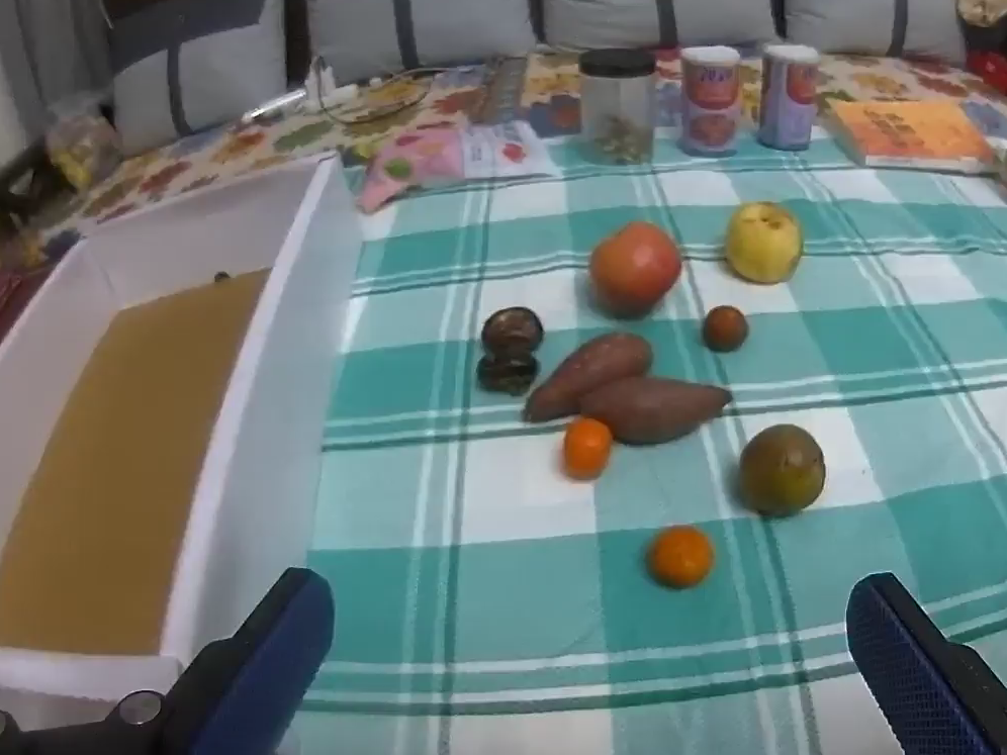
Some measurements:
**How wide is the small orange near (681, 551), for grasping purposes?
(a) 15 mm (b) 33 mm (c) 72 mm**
b

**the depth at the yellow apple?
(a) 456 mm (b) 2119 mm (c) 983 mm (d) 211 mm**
a

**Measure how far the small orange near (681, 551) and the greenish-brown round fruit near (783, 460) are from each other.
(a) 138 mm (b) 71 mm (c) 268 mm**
b

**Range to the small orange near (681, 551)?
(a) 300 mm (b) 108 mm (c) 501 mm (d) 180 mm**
a

